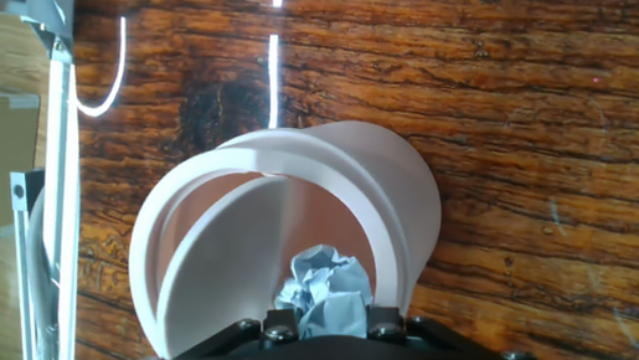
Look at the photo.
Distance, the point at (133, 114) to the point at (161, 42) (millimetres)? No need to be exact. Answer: 66 mm.
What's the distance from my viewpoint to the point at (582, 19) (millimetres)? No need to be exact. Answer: 339 mm.
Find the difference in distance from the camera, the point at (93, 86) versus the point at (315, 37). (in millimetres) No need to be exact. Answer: 77 mm.
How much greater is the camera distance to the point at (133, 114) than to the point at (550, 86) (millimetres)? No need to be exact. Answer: 119 mm.
